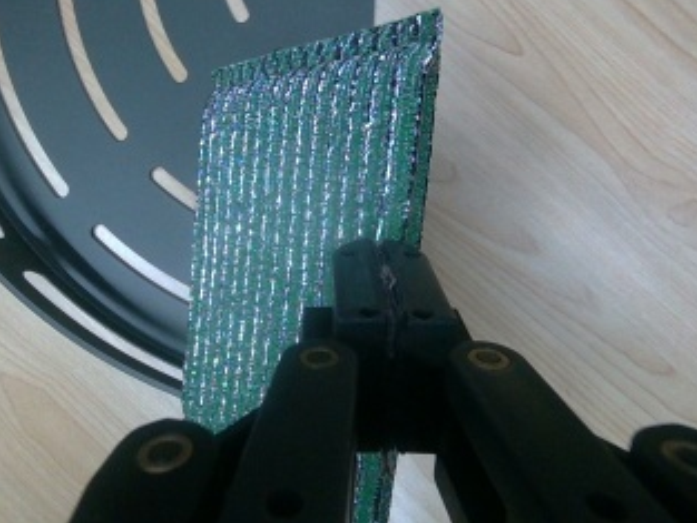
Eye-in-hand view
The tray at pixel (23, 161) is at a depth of 22.9 centimeters.
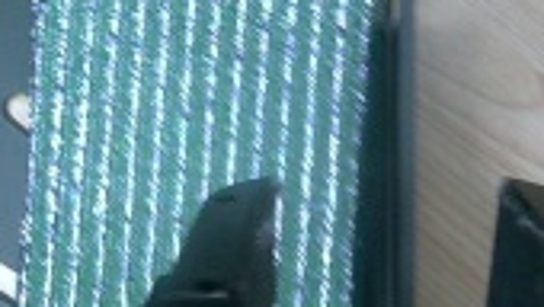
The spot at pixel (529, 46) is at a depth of 18.3 centimeters.
